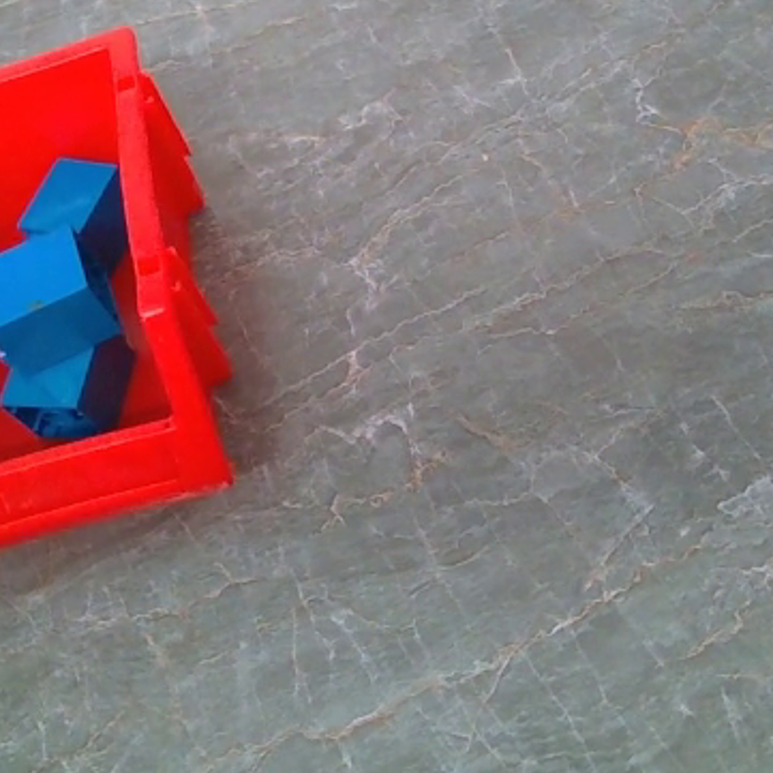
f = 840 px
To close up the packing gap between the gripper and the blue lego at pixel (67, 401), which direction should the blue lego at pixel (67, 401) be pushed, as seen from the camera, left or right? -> Right
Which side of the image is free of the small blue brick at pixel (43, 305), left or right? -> Right
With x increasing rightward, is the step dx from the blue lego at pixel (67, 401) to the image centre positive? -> Yes
